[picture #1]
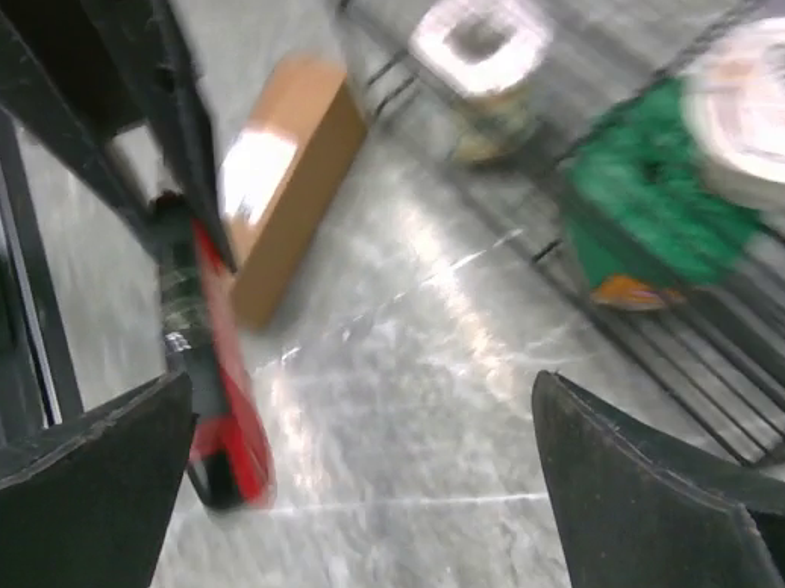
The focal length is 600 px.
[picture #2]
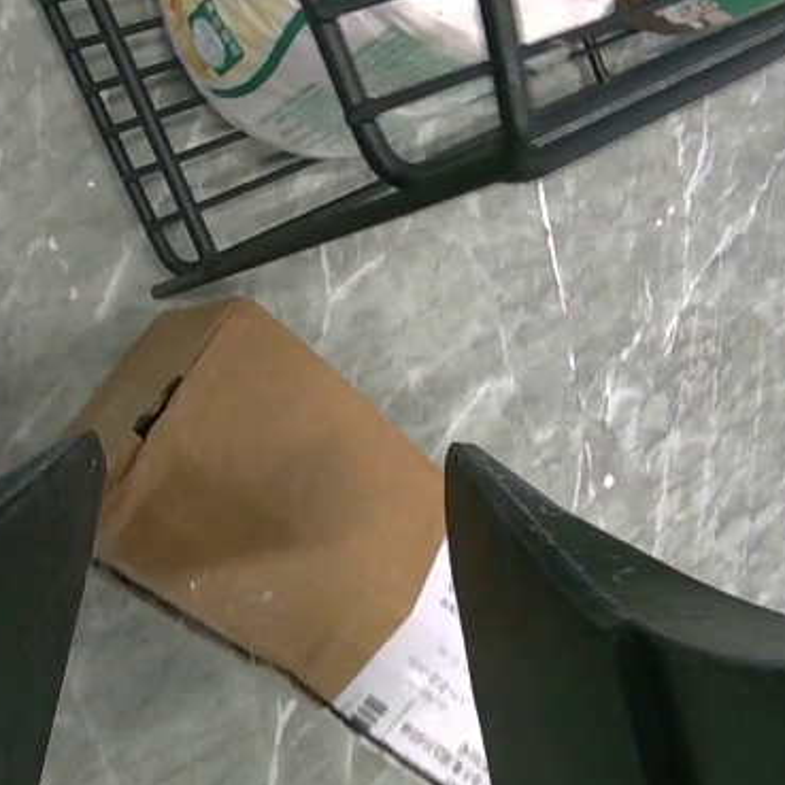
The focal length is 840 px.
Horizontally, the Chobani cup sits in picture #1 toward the right.
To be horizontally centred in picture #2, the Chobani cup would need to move right.
